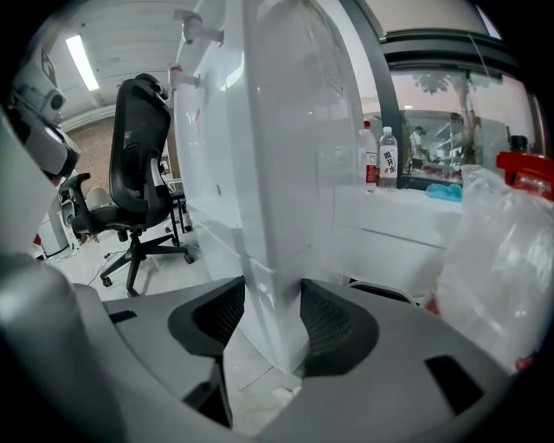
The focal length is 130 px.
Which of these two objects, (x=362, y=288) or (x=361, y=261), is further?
(x=361, y=261)

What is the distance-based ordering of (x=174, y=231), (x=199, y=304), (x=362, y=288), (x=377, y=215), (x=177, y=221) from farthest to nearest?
(x=177, y=221), (x=174, y=231), (x=377, y=215), (x=362, y=288), (x=199, y=304)

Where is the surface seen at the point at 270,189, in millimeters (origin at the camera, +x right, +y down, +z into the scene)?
(-3, -18, 80)

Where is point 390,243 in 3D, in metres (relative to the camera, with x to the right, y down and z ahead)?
(0.320, 0.072, 0.291)

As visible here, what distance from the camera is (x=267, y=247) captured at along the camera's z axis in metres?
0.09

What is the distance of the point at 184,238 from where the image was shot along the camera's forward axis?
1.06 metres

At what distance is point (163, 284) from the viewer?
1.726 ft

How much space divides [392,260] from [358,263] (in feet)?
0.34

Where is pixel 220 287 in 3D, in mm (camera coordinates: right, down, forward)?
(-40, 51, 84)

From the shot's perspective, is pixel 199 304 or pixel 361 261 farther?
pixel 361 261

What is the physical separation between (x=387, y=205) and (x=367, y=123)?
0.845ft

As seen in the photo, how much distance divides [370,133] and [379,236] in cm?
31.5

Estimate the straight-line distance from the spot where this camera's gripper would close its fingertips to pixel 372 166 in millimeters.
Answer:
428

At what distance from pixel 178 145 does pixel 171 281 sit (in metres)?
0.69

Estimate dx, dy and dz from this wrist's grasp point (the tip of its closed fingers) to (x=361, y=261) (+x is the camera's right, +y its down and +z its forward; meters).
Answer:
(0.280, 0.088, 0.255)

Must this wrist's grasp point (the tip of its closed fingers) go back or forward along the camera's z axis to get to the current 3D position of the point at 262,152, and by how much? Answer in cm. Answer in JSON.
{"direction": "back", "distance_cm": 3.3}

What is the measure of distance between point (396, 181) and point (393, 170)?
42 mm

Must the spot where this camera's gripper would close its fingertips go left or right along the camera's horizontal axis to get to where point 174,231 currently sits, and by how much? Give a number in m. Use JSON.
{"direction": "left", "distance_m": 0.797}

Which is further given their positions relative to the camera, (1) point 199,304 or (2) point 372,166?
(2) point 372,166

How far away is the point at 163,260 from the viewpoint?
2.349 ft

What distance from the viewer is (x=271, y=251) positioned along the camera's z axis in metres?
0.09

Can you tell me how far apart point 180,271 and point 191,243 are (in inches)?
14.46

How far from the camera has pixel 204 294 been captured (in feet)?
0.23

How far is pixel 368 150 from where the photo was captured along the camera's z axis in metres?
0.32

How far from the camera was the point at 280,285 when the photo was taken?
9.9 centimetres

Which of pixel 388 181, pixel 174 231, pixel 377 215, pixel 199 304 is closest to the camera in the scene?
pixel 199 304

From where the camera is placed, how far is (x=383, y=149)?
1.107ft
